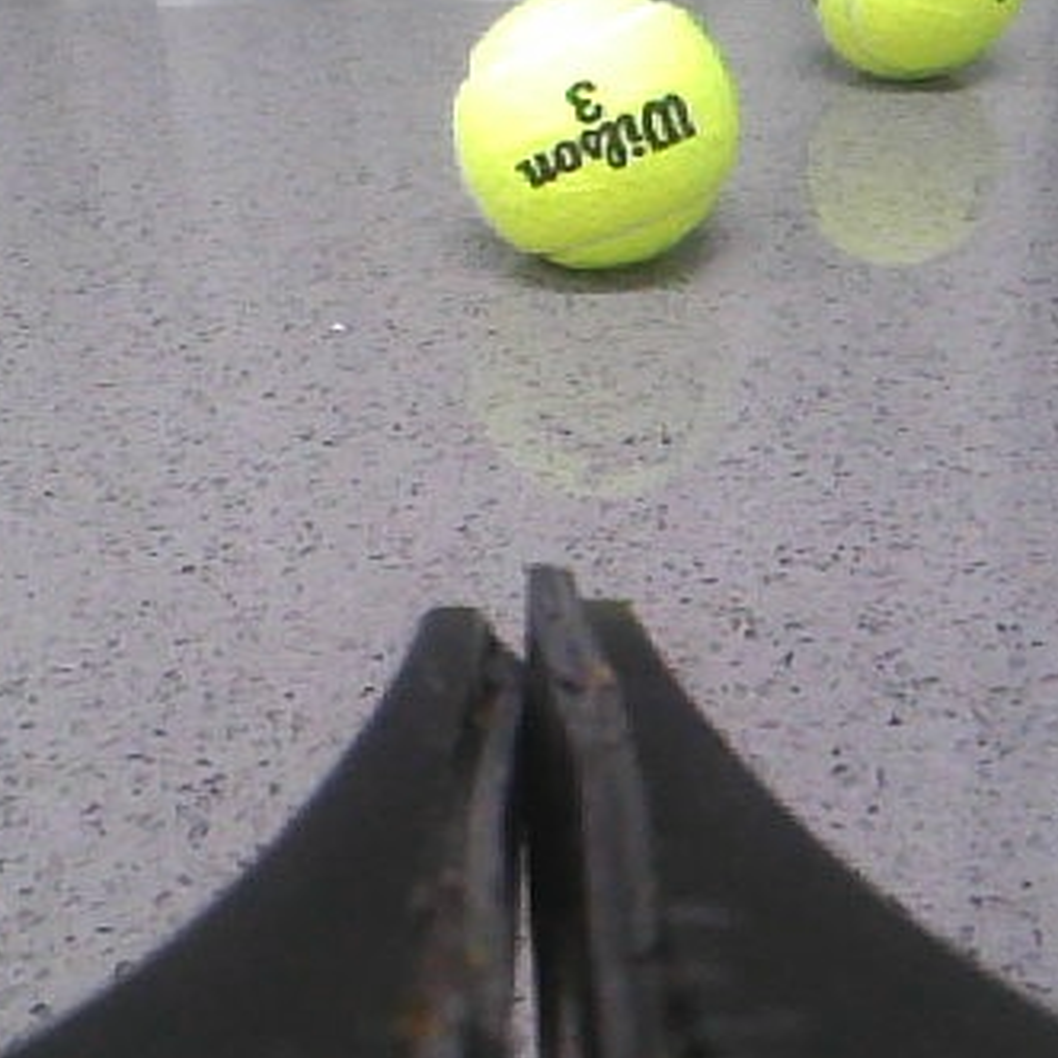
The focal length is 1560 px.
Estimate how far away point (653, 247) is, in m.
0.38
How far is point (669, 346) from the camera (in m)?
0.35
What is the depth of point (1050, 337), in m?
0.35
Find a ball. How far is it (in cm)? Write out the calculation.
Position in the image: (596, 116)
Opposite edges: (455, 124), (736, 124)
Size in the image = 736 - 455 = 281 px
Real size ~ 6.6 cm
Depth = focal length * real size / size in the image = 1560 * 6.6 / 281 = 36.6 cm
